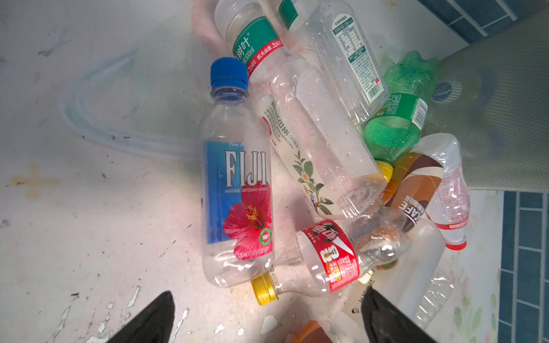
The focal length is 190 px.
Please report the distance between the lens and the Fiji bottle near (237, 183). About 14.1 centimetres
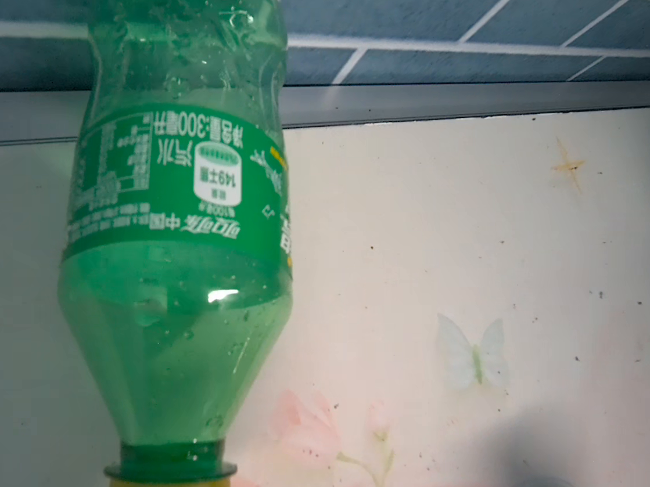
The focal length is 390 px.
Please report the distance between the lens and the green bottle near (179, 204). About 7.9 centimetres
